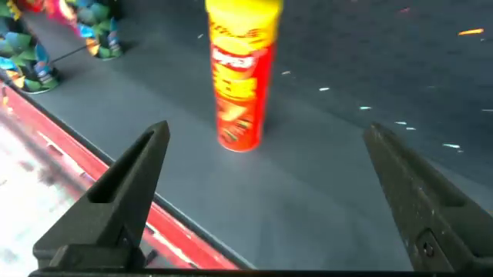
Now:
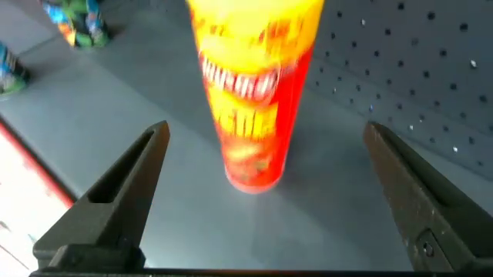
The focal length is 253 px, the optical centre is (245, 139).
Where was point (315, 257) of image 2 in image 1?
[281, 189]
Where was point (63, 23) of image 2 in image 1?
[91, 38]
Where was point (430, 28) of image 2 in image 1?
[345, 41]
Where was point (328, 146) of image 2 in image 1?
[290, 123]
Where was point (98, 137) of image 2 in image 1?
[121, 118]
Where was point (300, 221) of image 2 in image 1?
[271, 168]
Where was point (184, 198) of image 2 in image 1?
[189, 156]
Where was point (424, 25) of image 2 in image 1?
[341, 39]
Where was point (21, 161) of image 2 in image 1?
[63, 135]
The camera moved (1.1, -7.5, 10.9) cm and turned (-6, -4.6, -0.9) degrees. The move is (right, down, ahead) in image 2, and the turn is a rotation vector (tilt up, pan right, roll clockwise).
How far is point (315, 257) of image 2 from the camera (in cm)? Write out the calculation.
Same point in image 1: (281, 189)
Lens distortion: small
Corrected for the turn = (281, 189) rotated by (6, 4.6, 0.9) degrees = (301, 163)
Parallax in y = 163 - 257 = -94 px
Pixels from centre = 163 - 139 = 24 px
Depth = (focal length · move down - pixels from centre · move ahead) / parallax = (253 · (-7.5) - 24 · 10.9) / (-94) = (-1897.5 - 261.6) / (-94) = -2159.1 / (-94) = 23.0 cm
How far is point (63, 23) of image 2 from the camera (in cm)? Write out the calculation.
Same point in image 1: (91, 38)
Lens distortion: small
Corrected for the turn = (91, 38) rotated by (6, 4.6, 0.9) degrees = (113, 9)
Parallax in x = 113 - 63 = 50 px
Pixels from centre = 113 - 245 = -132 px
Depth = (focal length · move right - pixels from centre · move ahead) / parallax = (253 · 1.1 - (-132) · 10.9) / 50 = (278.3 - (-1438.8)) / 50 = 1717.1 / 50 = 34.3 cm
